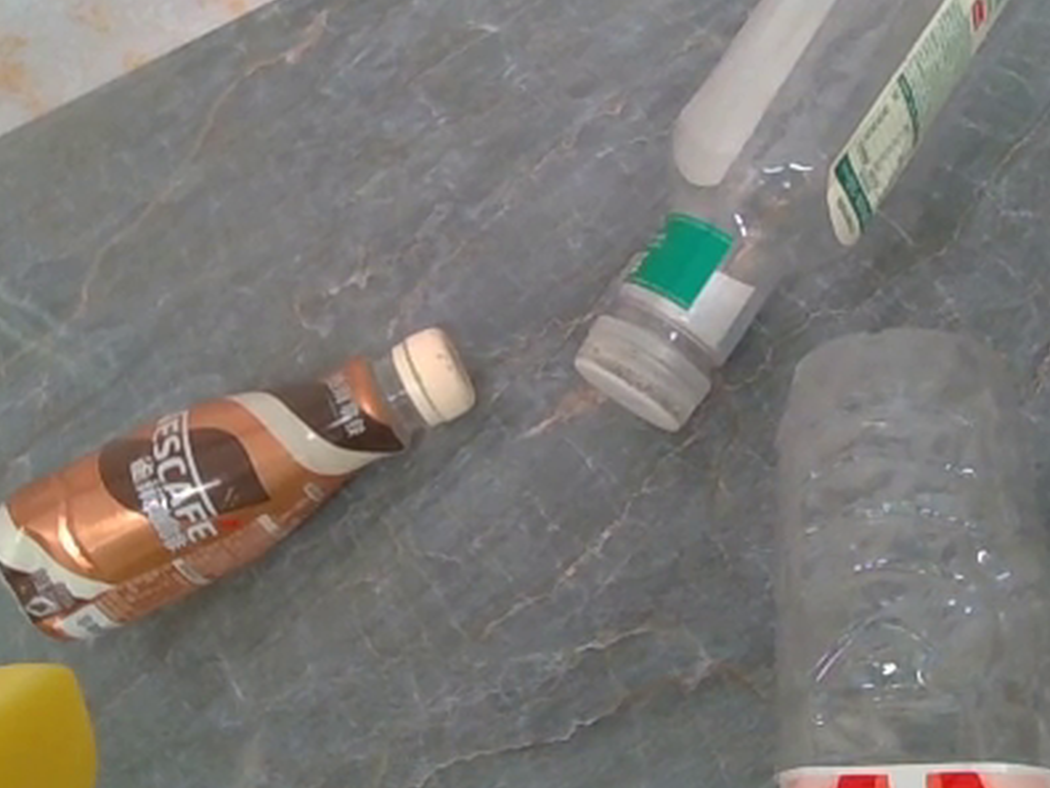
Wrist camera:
Input: After mirroring the image left-to-right, which would appear higher, the brown-labelled bottle at <194, 494> or the green label at <690, 248>?
Output: the green label
Input: Of the brown-labelled bottle at <194, 494> and the green label at <690, 248>, how many sit further right in the photo than the green label at <690, 248>: none or one?
Output: none
Input: Does moving the brown-labelled bottle at <194, 494> to the image centre require decreasing its x-coordinate?
Output: no
Input: Swinging the camera left or right: which one points it more at the green label at <690, 248>?
Output: right
Input: Should a centred tool travel away from or towards the left side of the frame to grab the white-capped bottle at <796, 136>?
Output: away from
Input: Which of the green label at <690, 248> or the brown-labelled bottle at <194, 494> would leave more free room in a box after being packed?
Output: the green label
